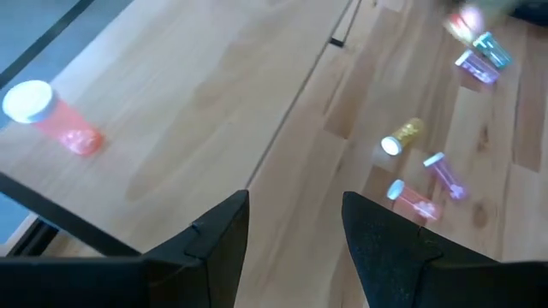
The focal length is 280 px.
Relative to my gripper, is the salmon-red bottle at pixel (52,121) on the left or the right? left
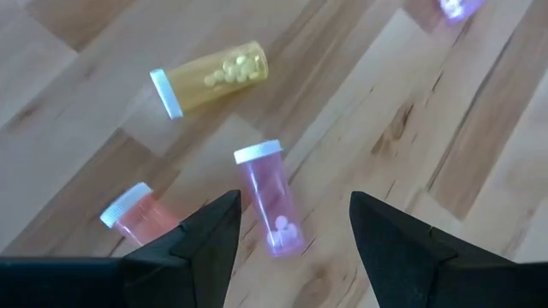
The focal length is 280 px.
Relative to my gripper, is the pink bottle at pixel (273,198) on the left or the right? left
